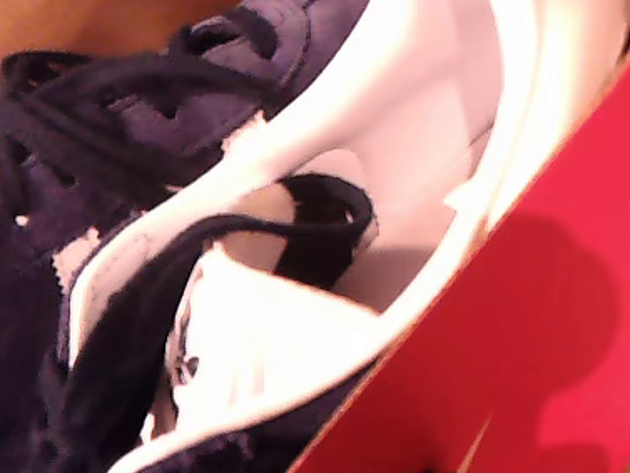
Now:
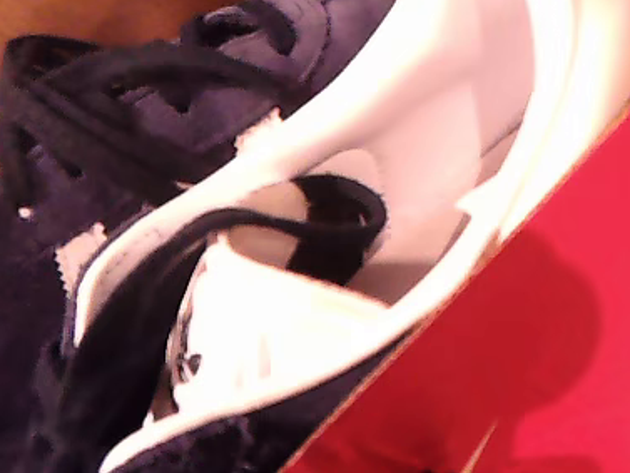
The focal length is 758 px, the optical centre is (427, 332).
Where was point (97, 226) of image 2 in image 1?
[92, 231]
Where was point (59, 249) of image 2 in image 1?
[56, 255]
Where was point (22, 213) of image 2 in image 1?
[19, 221]
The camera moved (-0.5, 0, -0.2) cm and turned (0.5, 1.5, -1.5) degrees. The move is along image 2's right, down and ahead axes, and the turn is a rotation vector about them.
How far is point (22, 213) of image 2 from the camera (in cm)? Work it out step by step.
Same point in image 1: (19, 221)
Lens distortion: small
With the camera's turn undone = (19, 221) rotated by (-0.5, -1.5, 1.5) degrees = (-3, 215)
Disparity in x = -3 − 22 = -25 px
Pixels from centre = -3 − 427 = -430 px
Depth = (focal length × move right − pixels from centre × move ahead) / disparity = (758 × (-0.5) − (-430) × (-0.2)) / (-25) = (-379 − 86) / (-25) = -465 / (-25) = 18.6 cm
